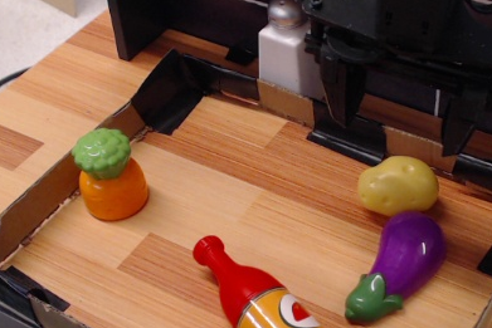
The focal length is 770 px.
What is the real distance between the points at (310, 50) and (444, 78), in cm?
6.6
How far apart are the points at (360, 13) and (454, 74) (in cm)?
5.1
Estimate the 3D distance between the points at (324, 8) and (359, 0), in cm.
1.7
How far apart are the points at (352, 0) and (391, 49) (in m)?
0.033
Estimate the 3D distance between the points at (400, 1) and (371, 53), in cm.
4.6
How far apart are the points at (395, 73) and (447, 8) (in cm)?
4.9
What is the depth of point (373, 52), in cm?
35.6
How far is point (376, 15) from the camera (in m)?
0.327
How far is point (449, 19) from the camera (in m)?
0.339
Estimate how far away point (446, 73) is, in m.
0.349
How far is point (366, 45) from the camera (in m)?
0.359
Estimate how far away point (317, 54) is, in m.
0.367
